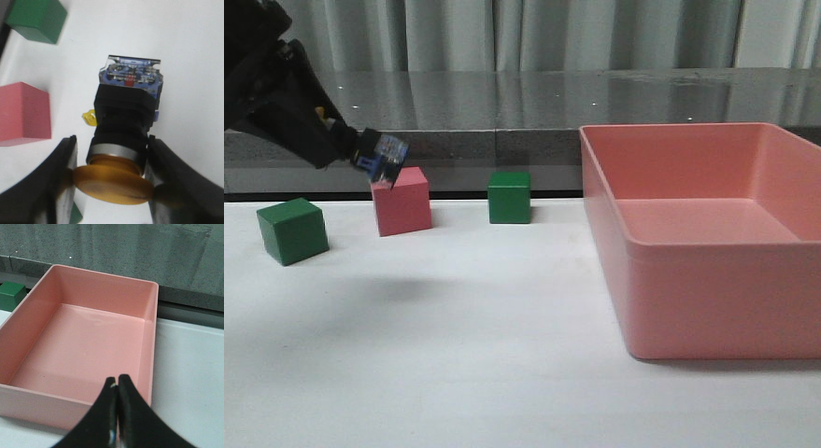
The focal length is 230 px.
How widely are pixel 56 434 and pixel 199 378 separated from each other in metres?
0.283

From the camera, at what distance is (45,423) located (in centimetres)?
35.0

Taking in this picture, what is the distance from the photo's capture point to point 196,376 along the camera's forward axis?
45.9 cm

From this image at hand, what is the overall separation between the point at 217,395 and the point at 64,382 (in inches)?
11.15

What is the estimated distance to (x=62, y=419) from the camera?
0.332m

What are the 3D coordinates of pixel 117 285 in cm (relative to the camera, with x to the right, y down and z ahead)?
(1.2, -11.4, 51.8)

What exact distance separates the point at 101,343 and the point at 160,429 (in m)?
0.423

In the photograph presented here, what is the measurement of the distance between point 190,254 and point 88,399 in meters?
0.511

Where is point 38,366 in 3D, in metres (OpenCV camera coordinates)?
(-0.136, 0.056, 0.431)

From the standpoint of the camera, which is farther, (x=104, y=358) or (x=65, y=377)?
(x=104, y=358)

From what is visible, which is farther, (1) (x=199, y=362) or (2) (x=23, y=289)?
(2) (x=23, y=289)

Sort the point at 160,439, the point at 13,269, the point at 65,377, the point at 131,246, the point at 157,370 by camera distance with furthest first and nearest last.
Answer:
1. the point at 131,246
2. the point at 13,269
3. the point at 157,370
4. the point at 65,377
5. the point at 160,439

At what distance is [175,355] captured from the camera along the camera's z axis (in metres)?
0.494

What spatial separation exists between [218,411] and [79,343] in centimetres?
29.1

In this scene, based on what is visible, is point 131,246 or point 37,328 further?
point 131,246

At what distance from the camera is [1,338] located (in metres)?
0.359

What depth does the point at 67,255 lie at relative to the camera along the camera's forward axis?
569 mm

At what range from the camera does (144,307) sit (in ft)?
1.792

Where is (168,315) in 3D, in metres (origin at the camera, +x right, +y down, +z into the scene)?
(0.142, -0.053, 0.577)

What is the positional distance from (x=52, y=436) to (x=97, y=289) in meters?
0.322

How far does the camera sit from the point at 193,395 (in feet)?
1.399

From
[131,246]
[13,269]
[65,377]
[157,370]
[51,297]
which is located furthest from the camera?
[131,246]

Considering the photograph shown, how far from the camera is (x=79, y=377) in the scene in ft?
1.389
